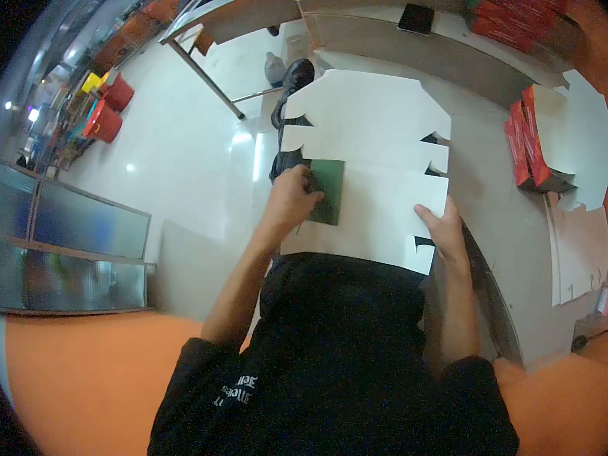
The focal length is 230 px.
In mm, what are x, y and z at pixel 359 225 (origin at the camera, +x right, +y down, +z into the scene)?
(98, -5, 406)

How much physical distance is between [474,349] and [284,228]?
39.2 cm

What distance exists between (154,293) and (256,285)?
1.422 meters

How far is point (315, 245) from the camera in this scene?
428 millimetres

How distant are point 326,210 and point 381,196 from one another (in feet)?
0.331

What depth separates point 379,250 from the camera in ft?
1.308

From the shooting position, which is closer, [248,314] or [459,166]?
[248,314]

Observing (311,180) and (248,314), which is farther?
(311,180)

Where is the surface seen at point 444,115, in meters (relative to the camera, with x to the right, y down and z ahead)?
(0.247, -0.205, 0.325)

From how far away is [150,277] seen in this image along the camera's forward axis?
1.325 metres

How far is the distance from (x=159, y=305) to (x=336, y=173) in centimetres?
151.4

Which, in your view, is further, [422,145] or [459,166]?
[459,166]

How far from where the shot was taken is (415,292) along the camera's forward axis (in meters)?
0.394

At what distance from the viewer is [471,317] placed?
0.974ft

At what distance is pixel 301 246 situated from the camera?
43.0 cm

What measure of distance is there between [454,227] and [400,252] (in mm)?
111

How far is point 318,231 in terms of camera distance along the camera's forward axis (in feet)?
1.384

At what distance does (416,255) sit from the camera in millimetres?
365

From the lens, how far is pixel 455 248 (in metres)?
0.303

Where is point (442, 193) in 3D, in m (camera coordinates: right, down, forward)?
(0.230, -0.059, 0.337)

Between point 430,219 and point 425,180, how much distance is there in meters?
0.077
